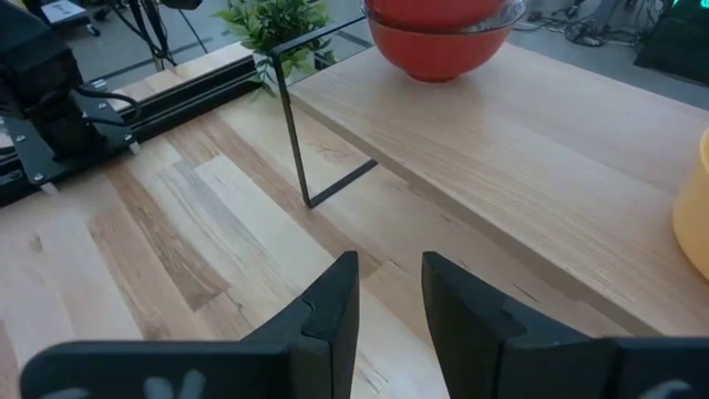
Operator: Fingertips to the yellow bowl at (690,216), what's the distance?
Robot: About 15.8 centimetres.
